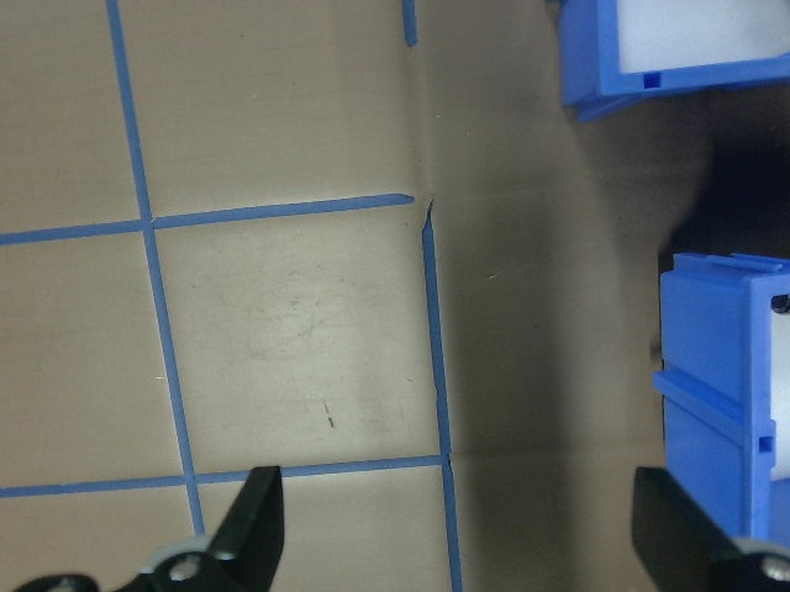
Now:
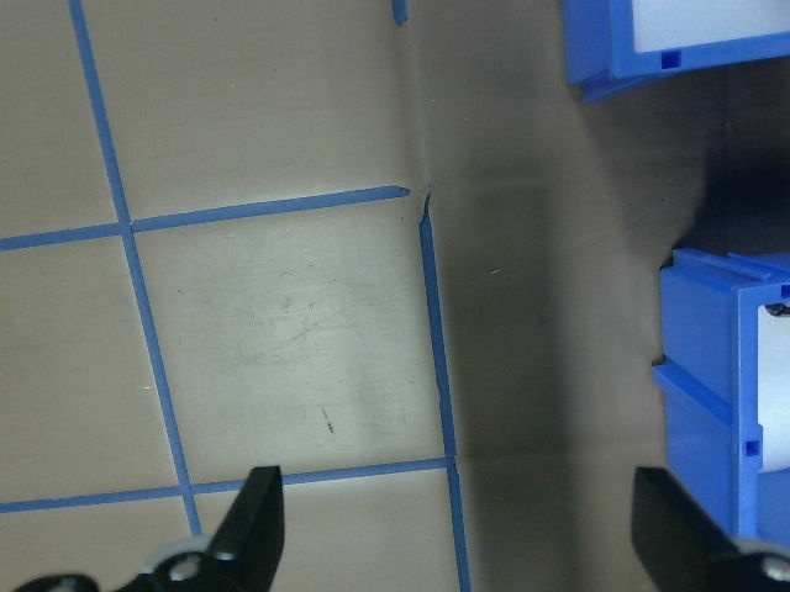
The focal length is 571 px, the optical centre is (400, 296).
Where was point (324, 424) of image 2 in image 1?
[325, 419]
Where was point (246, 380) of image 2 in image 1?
[253, 373]
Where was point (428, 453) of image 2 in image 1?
[424, 450]
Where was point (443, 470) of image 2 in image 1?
[438, 467]
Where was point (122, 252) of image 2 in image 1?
[142, 247]
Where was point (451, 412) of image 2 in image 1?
[447, 411]
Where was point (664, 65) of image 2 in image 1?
[646, 85]
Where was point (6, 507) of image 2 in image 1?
[15, 491]
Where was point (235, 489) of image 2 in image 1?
[237, 480]
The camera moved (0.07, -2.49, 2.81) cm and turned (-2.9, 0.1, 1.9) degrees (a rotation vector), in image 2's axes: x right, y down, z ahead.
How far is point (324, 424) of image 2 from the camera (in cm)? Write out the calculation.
Match in image 1: (325, 419)
Lens distortion: small
With the camera's turn undone = (325, 419) rotated by (2.9, -0.1, -1.9) degrees = (328, 391)
Shift in y = 391 - 424 = -33 px
Pixels from centre = 391 - 296 = 95 px
Depth = (focal length · move down - pixels from centre · move ahead) / shift = (571 · (-2.49) - 95 · 2.81) / (-33) = (-1421.79 - 266.95) / (-33) = -1688.74 / (-33) = 51.2 cm
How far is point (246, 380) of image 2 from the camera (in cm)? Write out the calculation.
Match in image 1: (253, 373)
Lens distortion: small
With the camera's turn undone = (253, 373) rotated by (2.9, -0.1, -1.9) degrees = (255, 349)
Shift in y = 349 - 380 = -31 px
Pixels from centre = 349 - 296 = 53 px
Depth = (focal length · move down - pixels from centre · move ahead) / shift = (571 · (-2.49) - 53 · 2.81) / (-31) = (-1421.79 - 148.93) / (-31) = -1570.72 / (-31) = 50.7 cm
